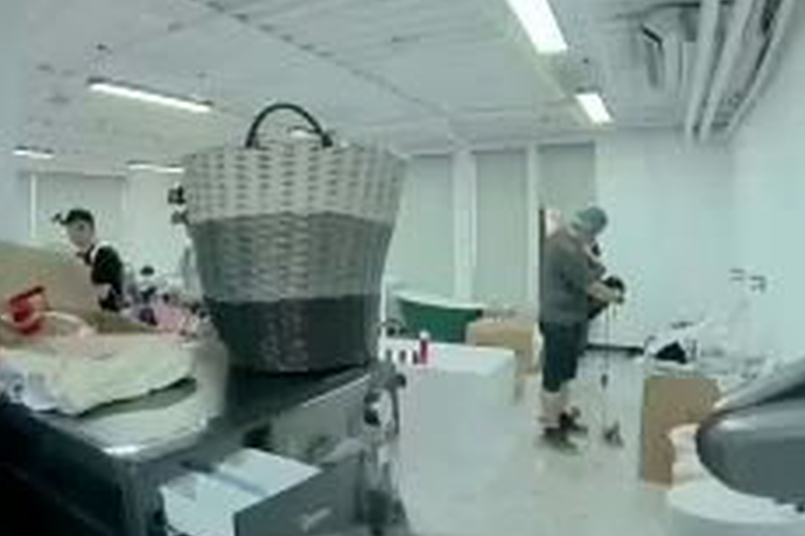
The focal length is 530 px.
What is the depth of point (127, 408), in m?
0.72
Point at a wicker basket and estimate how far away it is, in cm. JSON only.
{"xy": [292, 246], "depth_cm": 89.9}
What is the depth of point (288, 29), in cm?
354.7
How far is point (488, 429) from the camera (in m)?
3.17
